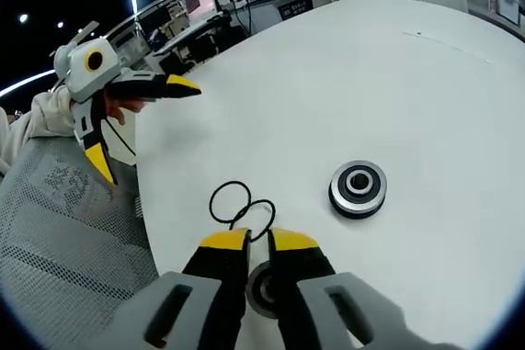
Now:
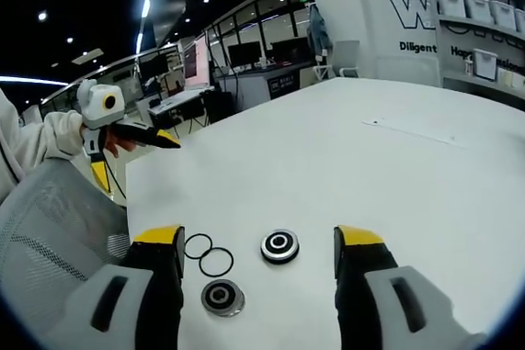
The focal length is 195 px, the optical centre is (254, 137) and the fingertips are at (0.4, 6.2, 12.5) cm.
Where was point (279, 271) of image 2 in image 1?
[361, 228]
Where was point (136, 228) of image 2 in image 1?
[150, 191]
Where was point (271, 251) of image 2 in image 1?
[349, 198]
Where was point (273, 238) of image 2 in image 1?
[350, 177]
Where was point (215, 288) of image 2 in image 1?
[266, 279]
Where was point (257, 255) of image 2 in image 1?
[325, 207]
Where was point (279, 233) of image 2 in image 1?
[358, 168]
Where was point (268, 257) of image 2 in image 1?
[345, 209]
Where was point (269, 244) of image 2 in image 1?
[345, 188]
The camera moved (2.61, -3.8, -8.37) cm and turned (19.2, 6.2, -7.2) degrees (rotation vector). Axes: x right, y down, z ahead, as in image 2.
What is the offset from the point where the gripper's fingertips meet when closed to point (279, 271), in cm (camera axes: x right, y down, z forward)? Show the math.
Same point in image 1: (361, 228)
Lens distortion: too large to triangulate
Depth by eye ≈ 17.3 cm
Right of the camera ≈ 2.7 cm
Down from the camera ≈ 14.5 cm
From the fingertips = (right, down, depth) - fingertips = (2.7, 14.5, 17.3) - (0.4, 6.2, 12.5) = (2.3, 8.3, 4.8) cm
Between the fingers? no
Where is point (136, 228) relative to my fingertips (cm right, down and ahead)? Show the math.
Same point in image 1: (150, 191)
Lens distortion: too large to triangulate
Depth by eye ≈ 26.5 cm
Right of the camera ≈ -20.5 cm
Down from the camera ≈ 15.8 cm
From the fingertips = (right, down, depth) - fingertips = (-20.5, 15.8, 26.5) - (0.4, 6.2, 12.5) = (-20.9, 9.6, 14.0) cm
Between the fingers? no
